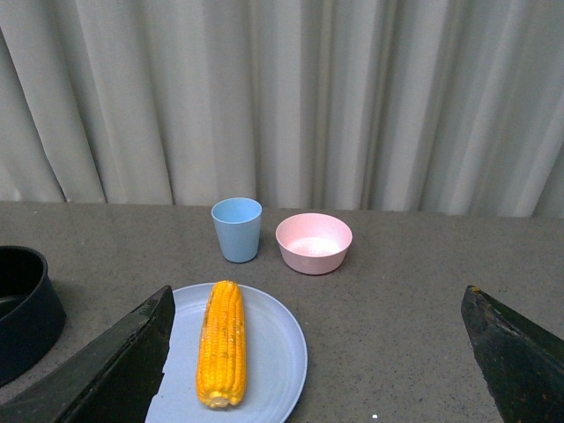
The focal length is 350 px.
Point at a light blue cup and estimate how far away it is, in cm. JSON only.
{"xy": [235, 235], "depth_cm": 52.6}
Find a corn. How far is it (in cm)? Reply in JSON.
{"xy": [222, 357], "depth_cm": 34.8}
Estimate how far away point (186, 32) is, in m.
0.560
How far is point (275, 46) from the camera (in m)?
0.581
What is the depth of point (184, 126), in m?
0.648
